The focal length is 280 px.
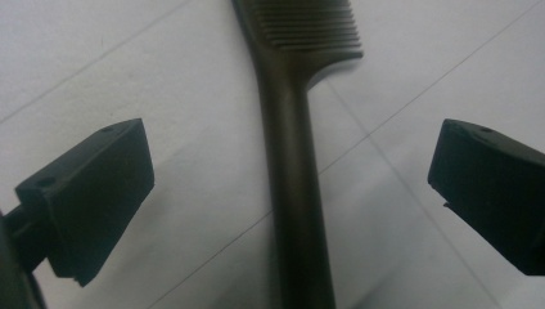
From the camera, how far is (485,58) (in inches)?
4.98

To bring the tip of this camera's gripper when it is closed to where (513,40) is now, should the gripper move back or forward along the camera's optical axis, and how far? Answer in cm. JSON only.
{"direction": "forward", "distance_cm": 2.0}

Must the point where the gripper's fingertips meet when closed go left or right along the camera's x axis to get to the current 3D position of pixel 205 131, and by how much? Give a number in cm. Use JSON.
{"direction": "left", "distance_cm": 3.3}

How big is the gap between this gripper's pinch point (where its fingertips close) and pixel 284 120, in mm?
9

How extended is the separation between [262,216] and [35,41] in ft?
0.389

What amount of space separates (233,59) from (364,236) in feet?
0.304

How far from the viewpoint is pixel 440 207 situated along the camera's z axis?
12.0 cm

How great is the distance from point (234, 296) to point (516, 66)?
0.528 feet

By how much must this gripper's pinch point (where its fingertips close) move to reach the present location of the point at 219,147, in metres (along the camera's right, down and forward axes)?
(-0.027, 0.002, 0.008)

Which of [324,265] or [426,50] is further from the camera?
[426,50]

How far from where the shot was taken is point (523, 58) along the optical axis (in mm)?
128

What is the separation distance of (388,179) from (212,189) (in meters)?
0.074

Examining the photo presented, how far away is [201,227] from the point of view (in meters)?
0.113

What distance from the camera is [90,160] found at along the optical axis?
6.3 centimetres

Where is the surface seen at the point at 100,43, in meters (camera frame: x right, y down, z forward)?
(-0.072, -0.047, 0.116)

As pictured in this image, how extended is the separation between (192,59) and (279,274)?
9.5 cm

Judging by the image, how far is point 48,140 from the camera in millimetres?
112

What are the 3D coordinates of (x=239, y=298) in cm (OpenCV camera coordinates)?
(-1.3, 5.7, 11.1)

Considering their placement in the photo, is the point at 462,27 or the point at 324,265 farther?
the point at 462,27

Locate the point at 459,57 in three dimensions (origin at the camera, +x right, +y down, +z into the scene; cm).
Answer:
(8.5, -4.4, 12.6)

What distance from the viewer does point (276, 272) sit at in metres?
0.113

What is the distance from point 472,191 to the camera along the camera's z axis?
7.6 centimetres

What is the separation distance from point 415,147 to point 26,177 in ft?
0.528

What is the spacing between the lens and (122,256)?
11.0 cm
